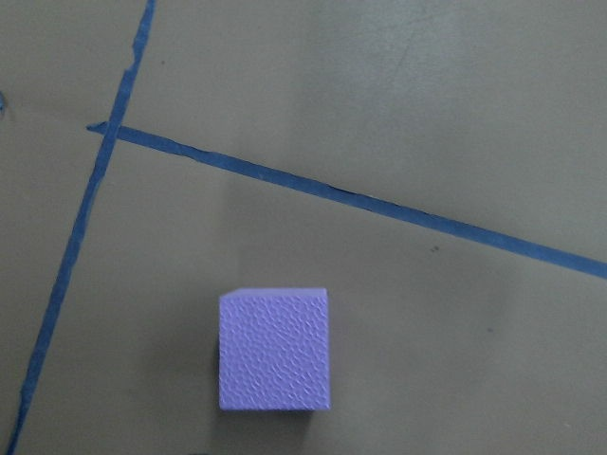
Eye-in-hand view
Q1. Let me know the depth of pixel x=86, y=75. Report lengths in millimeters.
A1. 317

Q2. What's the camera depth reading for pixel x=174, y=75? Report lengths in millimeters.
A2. 314

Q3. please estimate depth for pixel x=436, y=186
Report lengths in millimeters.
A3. 302

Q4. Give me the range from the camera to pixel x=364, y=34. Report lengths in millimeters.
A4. 312

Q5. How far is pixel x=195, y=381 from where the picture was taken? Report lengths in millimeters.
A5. 299

